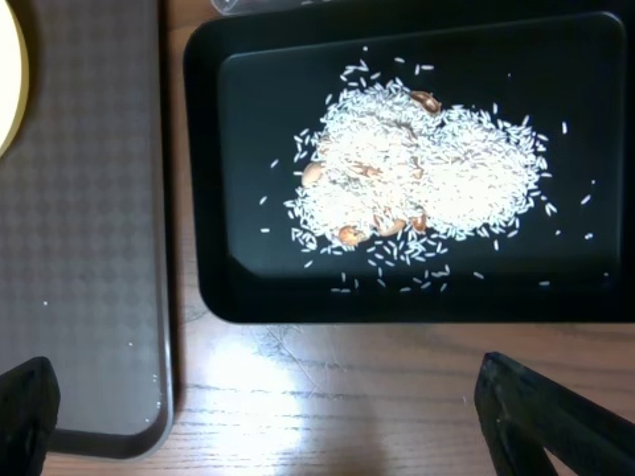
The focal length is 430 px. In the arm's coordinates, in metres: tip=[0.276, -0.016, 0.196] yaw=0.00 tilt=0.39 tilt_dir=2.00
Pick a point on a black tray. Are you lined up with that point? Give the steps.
Black tray: at (569, 61)
Where the gripper would land: (309, 263)
Error right in the picture ≈ 0.154 m
Error up in the picture ≈ 0.127 m
Picture right, in the arm's axes = (cos(yaw), sin(yaw)) = (cos(0.00), sin(0.00)) = (1.000, 0.000)
Picture up, in the arm's axes = (-sin(yaw), cos(yaw)) = (0.000, 1.000)
Move = error right * picture right + error up * picture up = 0.154 * (1.000, 0.000) + 0.127 * (0.000, 1.000) = (0.154, 0.127) m
Goal = tip + move = (0.276, -0.016) + (0.154, 0.127) = (0.430, 0.111) m
Distance to move = sqrt(0.154^2 + 0.127^2) = 0.200 m
Lined up (within 0.02 m)? 0.200 >= 0.02, so no
